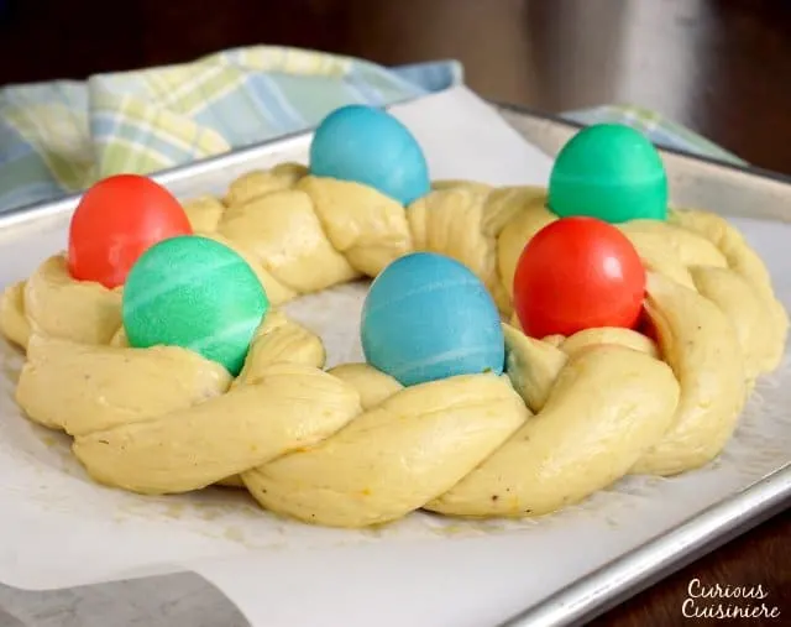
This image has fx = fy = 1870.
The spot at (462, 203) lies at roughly seventy-one centimetres from the camera.
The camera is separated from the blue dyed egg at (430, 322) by fifty-eight centimetres.
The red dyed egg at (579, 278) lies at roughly sixty centimetres from the camera.
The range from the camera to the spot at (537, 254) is sixty-two centimetres.
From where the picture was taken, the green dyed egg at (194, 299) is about sixty centimetres away.
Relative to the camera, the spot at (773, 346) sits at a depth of sixty-four centimetres.
